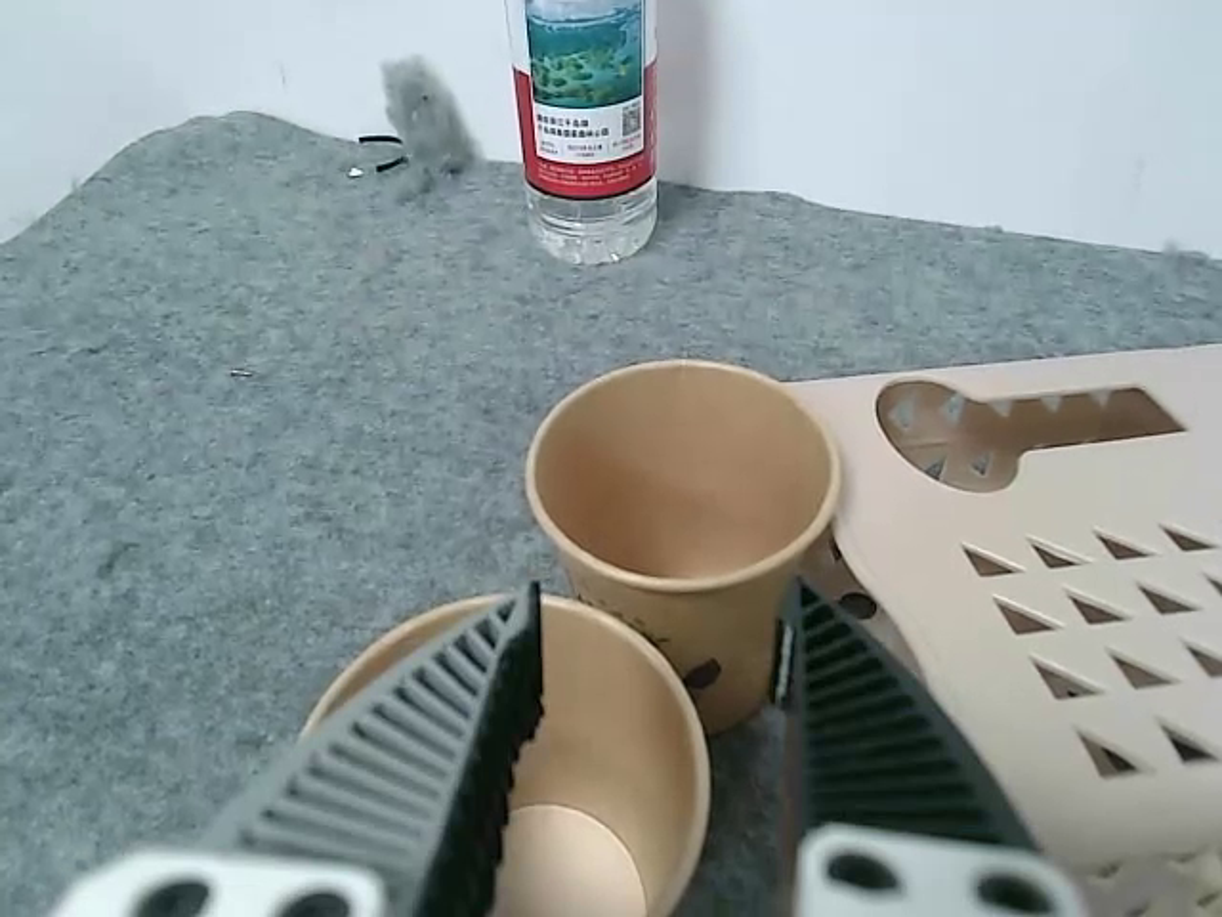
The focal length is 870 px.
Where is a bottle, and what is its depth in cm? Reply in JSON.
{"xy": [589, 134], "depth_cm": 34.5}
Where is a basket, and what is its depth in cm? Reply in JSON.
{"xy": [1070, 633], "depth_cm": 16.0}
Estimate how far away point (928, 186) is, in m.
0.39
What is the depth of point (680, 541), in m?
0.24
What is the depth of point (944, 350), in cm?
33.3
